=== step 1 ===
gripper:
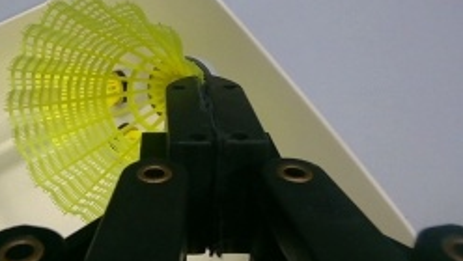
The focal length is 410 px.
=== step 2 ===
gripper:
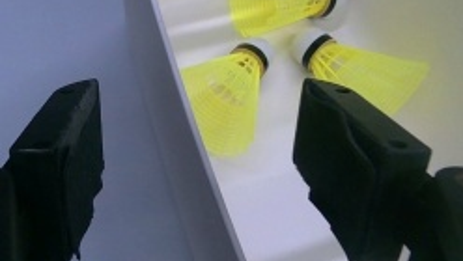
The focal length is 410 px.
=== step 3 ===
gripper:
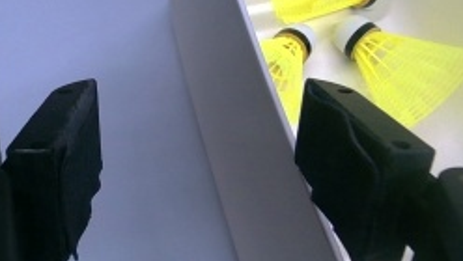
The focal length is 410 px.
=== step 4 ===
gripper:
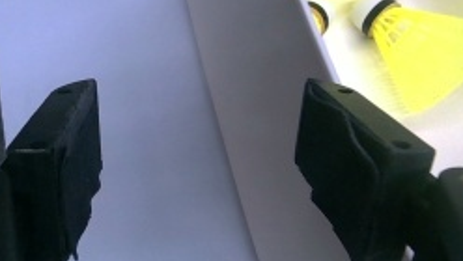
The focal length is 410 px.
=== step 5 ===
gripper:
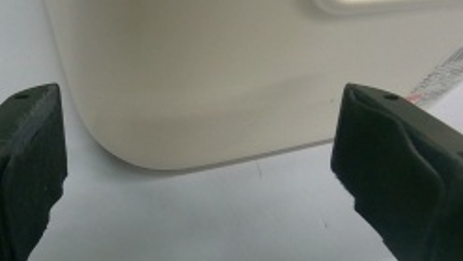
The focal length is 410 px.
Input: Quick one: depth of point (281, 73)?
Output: ~4.5 inches.
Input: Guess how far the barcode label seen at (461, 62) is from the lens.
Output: ~6.0 inches.
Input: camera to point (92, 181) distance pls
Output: ~5.7 inches.
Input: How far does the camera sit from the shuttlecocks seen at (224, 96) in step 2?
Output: ~9.7 inches.
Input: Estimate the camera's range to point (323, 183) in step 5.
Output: ~6.9 inches.
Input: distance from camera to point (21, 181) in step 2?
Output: ~2.8 inches.
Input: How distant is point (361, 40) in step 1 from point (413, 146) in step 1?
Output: ~4.3 inches.
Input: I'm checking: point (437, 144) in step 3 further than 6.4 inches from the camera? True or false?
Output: True.
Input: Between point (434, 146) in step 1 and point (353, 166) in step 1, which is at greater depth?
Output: Point (434, 146) in step 1.
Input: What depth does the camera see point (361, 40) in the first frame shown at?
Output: ~16.0 inches.
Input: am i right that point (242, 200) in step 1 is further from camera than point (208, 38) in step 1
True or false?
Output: False.
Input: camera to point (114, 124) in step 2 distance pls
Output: ~10.6 inches.
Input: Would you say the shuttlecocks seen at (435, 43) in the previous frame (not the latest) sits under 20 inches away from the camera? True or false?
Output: True.
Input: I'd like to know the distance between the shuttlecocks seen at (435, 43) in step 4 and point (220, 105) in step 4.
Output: ~5.2 inches.
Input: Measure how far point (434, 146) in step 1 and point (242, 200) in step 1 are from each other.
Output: ~13.0 inches.
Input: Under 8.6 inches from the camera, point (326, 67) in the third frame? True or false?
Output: False.
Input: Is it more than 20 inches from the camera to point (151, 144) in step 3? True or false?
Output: False.
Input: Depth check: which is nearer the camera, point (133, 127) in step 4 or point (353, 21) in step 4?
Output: Point (133, 127) in step 4.
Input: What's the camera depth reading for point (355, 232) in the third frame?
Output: ~3.4 inches.
